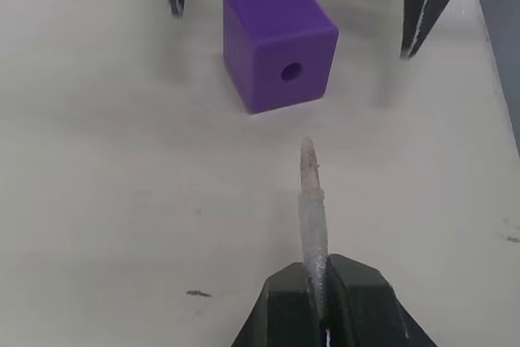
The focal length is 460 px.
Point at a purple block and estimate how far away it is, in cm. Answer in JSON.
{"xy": [280, 34], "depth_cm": 13.1}
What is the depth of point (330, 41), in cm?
13.7
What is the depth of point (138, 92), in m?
0.147
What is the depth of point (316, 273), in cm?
8.7
